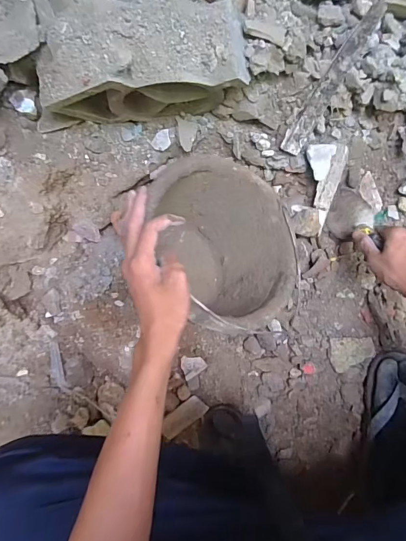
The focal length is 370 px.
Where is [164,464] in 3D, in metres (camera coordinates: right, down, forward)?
(-0.058, 0.298, 0.606)

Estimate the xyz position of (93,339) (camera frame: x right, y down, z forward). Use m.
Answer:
(-0.195, 0.121, 0.688)

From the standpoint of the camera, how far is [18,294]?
63.8 cm

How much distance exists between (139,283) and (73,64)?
0.294 meters

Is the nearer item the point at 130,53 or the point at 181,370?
the point at 130,53

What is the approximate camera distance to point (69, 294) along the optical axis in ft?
2.119

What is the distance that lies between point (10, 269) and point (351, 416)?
0.609 meters

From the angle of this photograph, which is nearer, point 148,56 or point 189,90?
point 148,56

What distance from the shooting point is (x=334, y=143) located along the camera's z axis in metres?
0.577

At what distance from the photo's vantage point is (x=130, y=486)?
0.340m

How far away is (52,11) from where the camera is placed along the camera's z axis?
0.483 metres

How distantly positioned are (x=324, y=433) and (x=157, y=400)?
1.250 feet

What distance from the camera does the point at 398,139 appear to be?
611 millimetres

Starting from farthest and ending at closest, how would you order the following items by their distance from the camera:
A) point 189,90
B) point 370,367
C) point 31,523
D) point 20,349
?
point 20,349
point 370,367
point 189,90
point 31,523

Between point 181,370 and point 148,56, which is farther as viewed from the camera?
point 181,370

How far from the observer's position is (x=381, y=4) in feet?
1.563

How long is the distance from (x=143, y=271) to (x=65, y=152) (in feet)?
1.068

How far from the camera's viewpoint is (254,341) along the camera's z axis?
65.3cm

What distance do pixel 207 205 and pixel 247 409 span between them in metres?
0.358

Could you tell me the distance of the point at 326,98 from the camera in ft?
1.777

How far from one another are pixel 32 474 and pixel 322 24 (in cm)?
66.9

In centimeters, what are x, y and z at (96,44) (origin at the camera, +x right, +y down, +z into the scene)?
(-12.8, -27.3, 43.0)

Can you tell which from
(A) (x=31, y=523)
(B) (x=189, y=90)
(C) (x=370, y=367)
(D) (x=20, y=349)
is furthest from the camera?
(D) (x=20, y=349)
